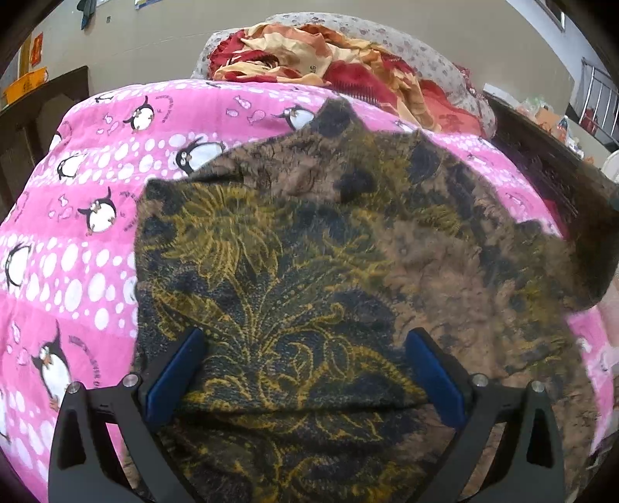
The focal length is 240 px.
Based on this photo, what's the distance between the spot at x=389, y=81 and the spot at x=173, y=372 in cm? Leave out the unit.
85.7
what depth is the spot at x=240, y=184 at
In cm, please. Leave out the unit.
17.0
What depth would a depth sensor at the camera report for the spot at x=178, y=130 in cm? Leave out the unit.
19.3
How far from the spot at x=389, y=389 is the spot at x=178, y=130 in cm? Leave out the unit.
27.4
Say the depth of the spot at x=261, y=186. In cm, please. Leave out the unit.
17.1
Is the spot at x=389, y=81 more in the foreground than the spot at x=389, y=389? Yes or no?
no
For my depth test, please say which of the spot at x=173, y=372 and the spot at x=309, y=369 is the farther object.
spot at x=309, y=369
